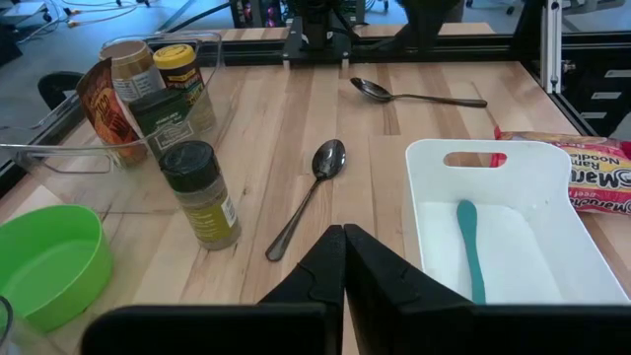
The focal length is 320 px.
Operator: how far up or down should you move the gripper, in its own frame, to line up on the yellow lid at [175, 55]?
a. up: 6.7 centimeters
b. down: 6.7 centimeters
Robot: a. up: 6.7 centimeters
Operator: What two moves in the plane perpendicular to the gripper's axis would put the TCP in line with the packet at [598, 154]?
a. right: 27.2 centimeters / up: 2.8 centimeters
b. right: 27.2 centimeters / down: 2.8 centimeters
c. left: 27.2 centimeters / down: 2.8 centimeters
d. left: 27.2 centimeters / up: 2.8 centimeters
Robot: b. right: 27.2 centimeters / down: 2.8 centimeters
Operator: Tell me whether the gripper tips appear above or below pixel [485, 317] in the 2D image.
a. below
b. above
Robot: b. above
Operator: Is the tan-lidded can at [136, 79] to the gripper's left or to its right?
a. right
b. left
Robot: b. left
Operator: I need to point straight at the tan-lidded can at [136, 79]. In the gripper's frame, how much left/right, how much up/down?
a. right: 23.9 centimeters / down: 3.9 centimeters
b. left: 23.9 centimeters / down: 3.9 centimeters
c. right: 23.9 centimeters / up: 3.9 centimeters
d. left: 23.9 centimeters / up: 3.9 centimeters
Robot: d. left: 23.9 centimeters / up: 3.9 centimeters
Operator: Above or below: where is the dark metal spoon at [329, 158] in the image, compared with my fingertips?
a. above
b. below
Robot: a. above
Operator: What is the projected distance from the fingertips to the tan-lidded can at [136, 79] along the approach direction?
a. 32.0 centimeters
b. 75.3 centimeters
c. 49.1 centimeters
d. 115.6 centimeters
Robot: a. 32.0 centimeters
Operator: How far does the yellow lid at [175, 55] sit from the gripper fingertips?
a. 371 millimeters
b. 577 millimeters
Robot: a. 371 millimeters
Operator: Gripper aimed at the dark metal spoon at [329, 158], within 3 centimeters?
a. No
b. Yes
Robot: a. No
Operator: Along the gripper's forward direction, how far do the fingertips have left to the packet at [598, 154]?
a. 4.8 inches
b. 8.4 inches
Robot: b. 8.4 inches
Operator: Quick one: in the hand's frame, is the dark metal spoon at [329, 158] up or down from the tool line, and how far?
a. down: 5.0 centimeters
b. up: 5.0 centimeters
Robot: a. down: 5.0 centimeters
